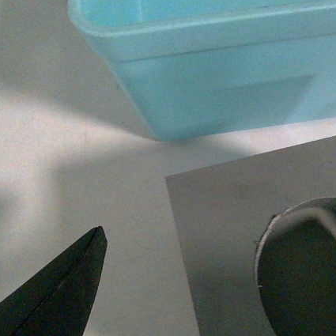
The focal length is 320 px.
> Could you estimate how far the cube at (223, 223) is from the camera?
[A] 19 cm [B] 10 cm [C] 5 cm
[B]
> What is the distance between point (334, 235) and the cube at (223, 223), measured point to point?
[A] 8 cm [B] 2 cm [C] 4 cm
[C]
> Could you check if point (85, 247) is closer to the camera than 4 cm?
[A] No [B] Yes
[A]
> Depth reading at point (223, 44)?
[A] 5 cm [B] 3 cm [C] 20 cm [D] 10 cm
[D]
